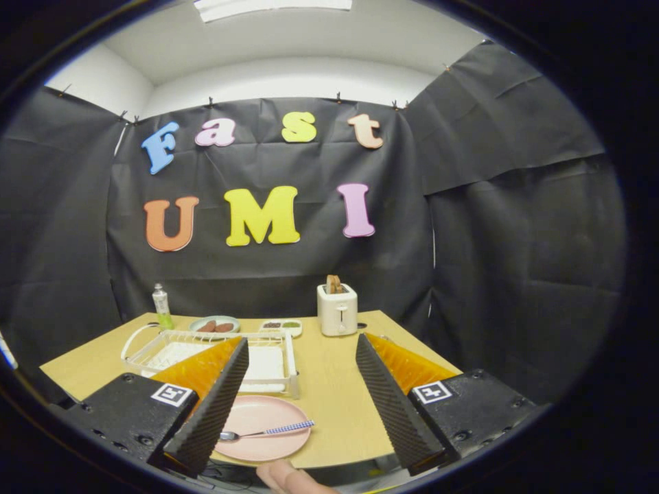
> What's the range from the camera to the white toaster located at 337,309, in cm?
around 69.2 cm
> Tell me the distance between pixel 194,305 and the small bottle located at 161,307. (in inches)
around 10.7 in
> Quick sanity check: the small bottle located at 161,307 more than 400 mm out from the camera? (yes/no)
yes
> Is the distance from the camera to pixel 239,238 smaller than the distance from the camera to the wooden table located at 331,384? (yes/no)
no
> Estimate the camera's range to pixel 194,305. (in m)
around 0.866 m
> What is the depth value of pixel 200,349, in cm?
around 49.5 cm
